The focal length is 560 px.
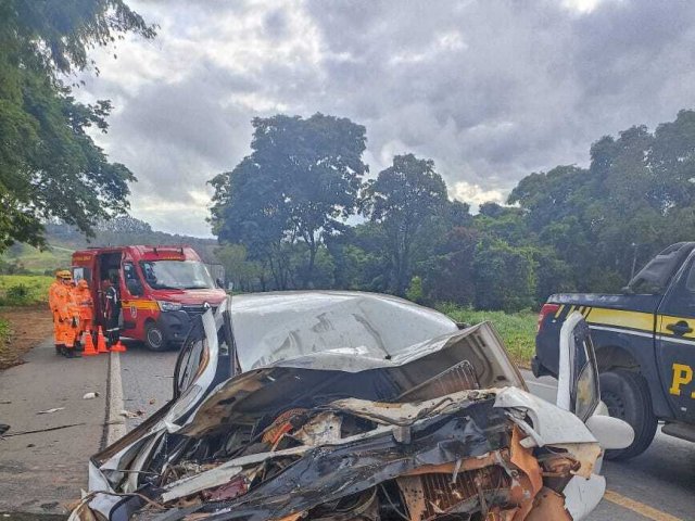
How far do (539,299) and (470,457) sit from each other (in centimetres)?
3464

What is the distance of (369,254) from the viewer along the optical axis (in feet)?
119

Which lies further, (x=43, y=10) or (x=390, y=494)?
(x=43, y=10)

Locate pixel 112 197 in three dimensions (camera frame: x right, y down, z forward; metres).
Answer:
(-10.07, -2.72, 24.02)

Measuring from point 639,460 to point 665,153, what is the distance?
105 ft

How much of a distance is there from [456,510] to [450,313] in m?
23.8

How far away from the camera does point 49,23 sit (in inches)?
292

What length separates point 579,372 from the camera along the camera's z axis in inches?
113

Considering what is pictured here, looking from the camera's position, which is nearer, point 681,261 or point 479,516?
point 479,516

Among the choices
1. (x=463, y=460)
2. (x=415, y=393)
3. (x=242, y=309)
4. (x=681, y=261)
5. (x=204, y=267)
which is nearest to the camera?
(x=463, y=460)

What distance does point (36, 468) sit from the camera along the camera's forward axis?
4738 millimetres

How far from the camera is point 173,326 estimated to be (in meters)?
11.6

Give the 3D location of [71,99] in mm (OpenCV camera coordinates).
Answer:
(-11742, -6851, 23812)

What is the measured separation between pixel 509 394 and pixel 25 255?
279 feet

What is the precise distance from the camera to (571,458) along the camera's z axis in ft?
7.09

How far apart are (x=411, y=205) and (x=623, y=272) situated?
42.3ft

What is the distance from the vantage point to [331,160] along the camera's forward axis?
33.4m

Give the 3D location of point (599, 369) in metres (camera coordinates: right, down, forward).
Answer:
(2.41, 1.04, 5.34)

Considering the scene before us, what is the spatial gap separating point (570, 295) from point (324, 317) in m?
3.41

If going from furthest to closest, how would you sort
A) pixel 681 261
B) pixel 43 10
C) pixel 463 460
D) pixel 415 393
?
pixel 43 10 > pixel 681 261 > pixel 415 393 > pixel 463 460

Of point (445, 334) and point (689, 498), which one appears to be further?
point (689, 498)

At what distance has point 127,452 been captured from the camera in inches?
113

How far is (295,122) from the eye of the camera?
3353 cm
